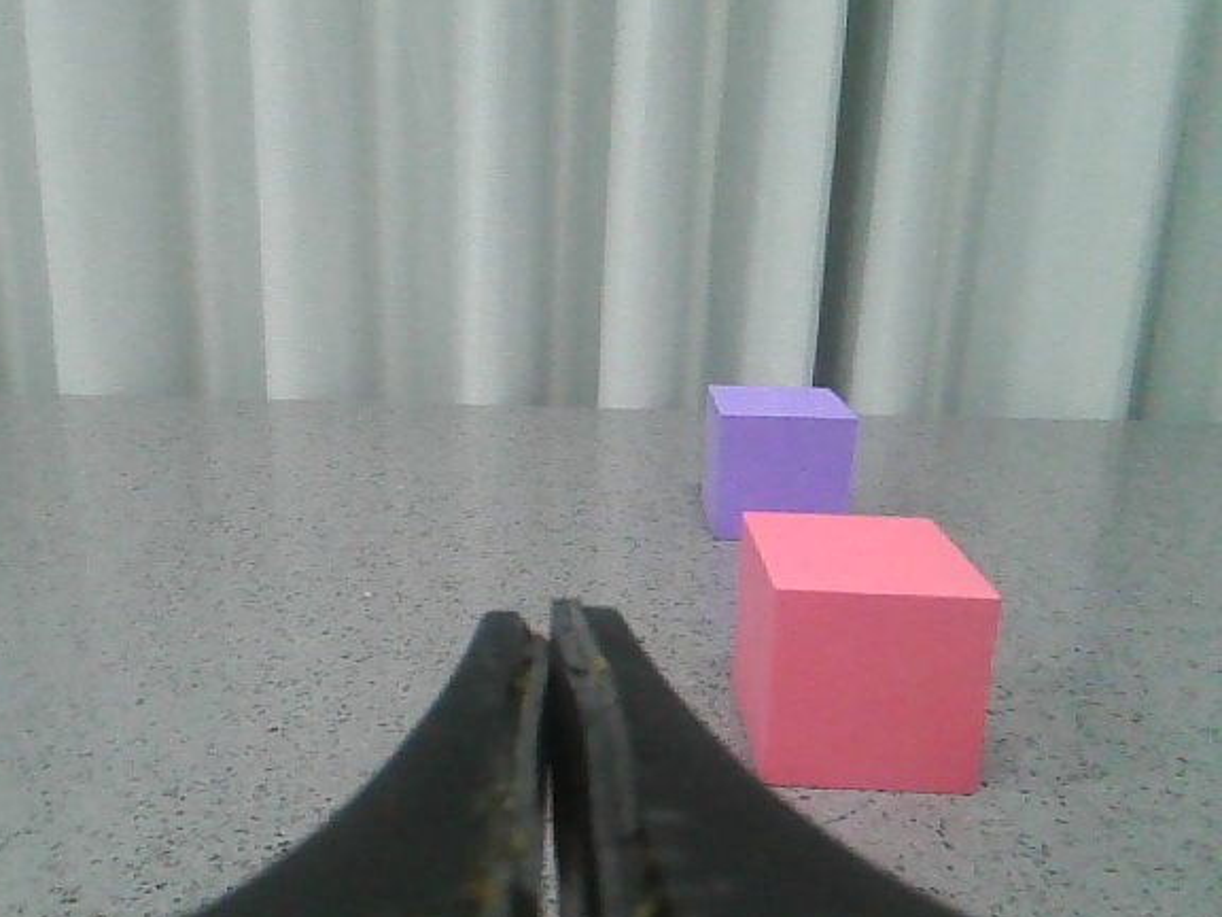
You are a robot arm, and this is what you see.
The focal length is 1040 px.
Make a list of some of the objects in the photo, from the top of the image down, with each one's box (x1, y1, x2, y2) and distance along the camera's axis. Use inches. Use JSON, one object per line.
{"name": "purple cube", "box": [702, 386, 857, 539], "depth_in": 18.5}
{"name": "red cube", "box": [732, 512, 1001, 792], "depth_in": 11.1}

